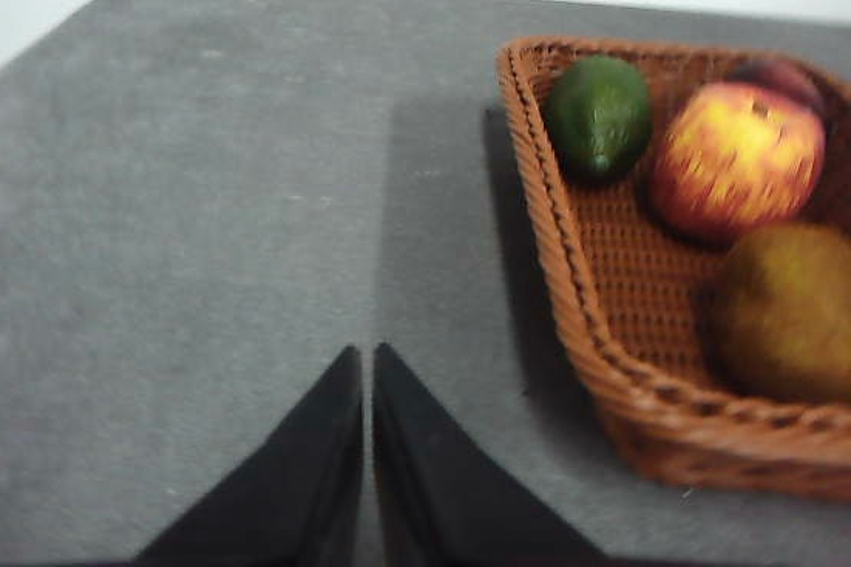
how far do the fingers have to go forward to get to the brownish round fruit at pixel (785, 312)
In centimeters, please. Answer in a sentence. Along the tool axis, the brownish round fruit at pixel (785, 312) sits beyond the tool tip by 10.9 cm.
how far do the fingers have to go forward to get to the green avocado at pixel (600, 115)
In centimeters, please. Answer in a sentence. Along the tool axis, the green avocado at pixel (600, 115) sits beyond the tool tip by 24.4 cm.
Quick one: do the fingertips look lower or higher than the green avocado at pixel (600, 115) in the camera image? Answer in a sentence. The fingertips are lower in the camera image.
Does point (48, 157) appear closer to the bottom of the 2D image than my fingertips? No.
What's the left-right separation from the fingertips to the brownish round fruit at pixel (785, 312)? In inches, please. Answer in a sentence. Lining my fingers up with the brownish round fruit at pixel (785, 312) takes a sideways move of 5.6 in right.
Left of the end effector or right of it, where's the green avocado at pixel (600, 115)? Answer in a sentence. Relative to the gripper, the green avocado at pixel (600, 115) is on the right.
